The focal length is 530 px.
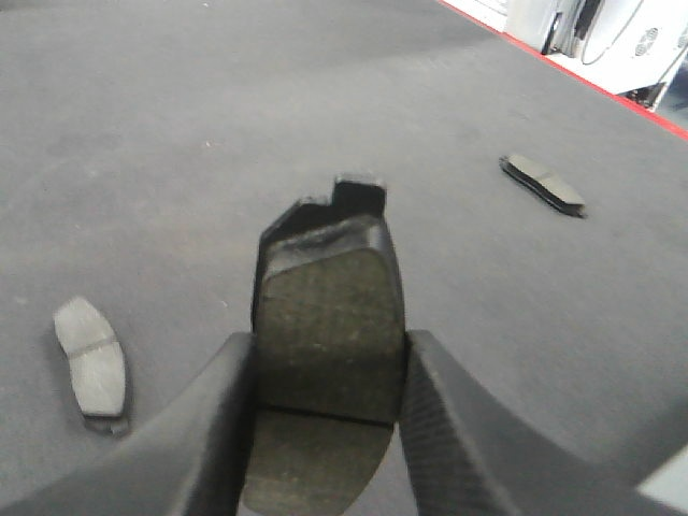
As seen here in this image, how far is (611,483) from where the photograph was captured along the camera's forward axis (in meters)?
0.07

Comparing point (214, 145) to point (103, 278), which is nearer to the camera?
point (103, 278)

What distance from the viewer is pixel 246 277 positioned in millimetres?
445

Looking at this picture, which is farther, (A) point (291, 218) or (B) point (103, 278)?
(B) point (103, 278)

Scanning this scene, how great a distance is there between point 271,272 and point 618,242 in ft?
1.75

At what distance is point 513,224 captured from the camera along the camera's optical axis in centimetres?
54.4

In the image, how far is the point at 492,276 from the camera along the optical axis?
485mm

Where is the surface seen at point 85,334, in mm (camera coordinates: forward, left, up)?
(371, 170, -69)

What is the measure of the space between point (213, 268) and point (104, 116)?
0.879 feet

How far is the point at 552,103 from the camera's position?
76.6 cm

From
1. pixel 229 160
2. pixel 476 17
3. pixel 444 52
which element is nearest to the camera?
pixel 229 160

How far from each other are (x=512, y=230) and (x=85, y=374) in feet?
1.32

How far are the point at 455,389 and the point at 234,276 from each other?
0.36 metres

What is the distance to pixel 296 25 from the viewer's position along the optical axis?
87.5cm

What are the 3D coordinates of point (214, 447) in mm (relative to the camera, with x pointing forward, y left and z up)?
(82, 18, -33)

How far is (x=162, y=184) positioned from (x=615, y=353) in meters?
0.43

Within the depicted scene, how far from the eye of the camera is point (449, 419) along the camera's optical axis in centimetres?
8.6

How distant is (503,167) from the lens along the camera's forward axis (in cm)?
61.7

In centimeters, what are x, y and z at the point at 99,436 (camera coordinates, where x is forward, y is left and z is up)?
(33.5, 14.4, -12.7)

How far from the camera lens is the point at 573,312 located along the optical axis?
466 millimetres

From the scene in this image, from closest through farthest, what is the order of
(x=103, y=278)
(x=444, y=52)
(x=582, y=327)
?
(x=103, y=278) → (x=582, y=327) → (x=444, y=52)

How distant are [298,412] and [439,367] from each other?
0.112 ft
